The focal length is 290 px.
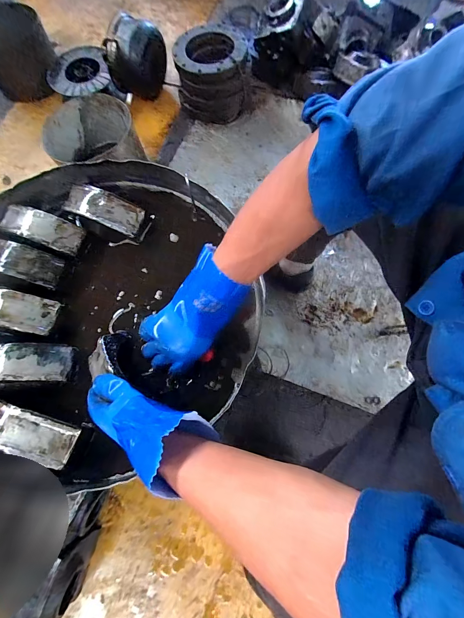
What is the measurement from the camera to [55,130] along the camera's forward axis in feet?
3.062

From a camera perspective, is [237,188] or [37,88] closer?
[237,188]

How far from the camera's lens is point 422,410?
1.402ft

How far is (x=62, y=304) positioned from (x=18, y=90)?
1.231 meters

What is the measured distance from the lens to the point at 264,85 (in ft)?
3.880

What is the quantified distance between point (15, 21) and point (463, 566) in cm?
175.0

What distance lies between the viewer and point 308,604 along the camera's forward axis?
0.197 m

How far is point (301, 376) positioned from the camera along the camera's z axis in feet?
2.652

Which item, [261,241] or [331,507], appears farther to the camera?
[261,241]

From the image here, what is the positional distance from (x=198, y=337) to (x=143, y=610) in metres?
0.751

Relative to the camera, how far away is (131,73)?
3.459ft

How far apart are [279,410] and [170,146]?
1001mm

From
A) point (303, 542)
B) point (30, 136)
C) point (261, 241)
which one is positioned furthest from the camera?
point (30, 136)

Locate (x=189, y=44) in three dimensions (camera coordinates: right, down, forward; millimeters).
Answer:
(-158, -980, 1054)

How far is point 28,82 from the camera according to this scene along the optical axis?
1.147 meters

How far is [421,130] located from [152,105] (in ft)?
4.259

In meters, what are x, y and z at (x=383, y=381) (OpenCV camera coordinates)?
(0.427, 0.204, 0.804)

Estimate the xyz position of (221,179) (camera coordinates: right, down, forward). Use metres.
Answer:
(-0.038, -0.468, 1.029)

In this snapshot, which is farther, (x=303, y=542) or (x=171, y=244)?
(x=171, y=244)

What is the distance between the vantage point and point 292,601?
0.205 metres

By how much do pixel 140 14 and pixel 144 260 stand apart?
1.525 meters

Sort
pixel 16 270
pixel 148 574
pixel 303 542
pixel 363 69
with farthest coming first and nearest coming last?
pixel 363 69, pixel 148 574, pixel 16 270, pixel 303 542

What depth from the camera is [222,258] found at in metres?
0.355
